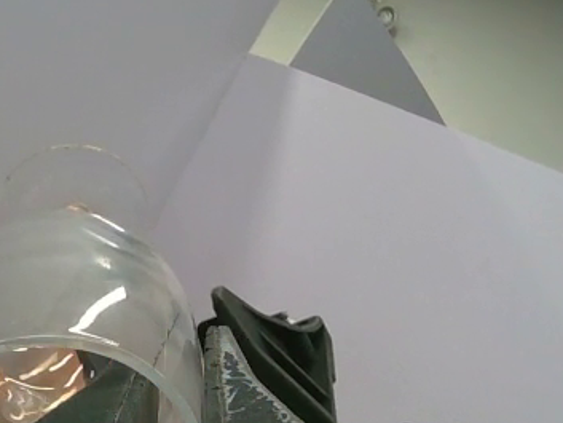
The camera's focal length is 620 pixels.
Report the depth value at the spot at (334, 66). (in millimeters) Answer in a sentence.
In this image, the depth of the spot at (334, 66) is roughly 1385 mm.
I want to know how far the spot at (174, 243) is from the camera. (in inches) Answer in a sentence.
Relative to the camera, the spot at (174, 243) sits at a depth of 43.5 in.
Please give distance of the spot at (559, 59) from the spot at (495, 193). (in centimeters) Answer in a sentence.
The segment joining the spot at (559, 59) and the spot at (495, 193) has a length of 147.0 cm.
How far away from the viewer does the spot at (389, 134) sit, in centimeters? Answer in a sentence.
The distance between the lens and the spot at (389, 134) is 100.7 cm.
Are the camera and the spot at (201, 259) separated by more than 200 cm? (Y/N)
N
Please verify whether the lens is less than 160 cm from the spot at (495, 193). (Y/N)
Y
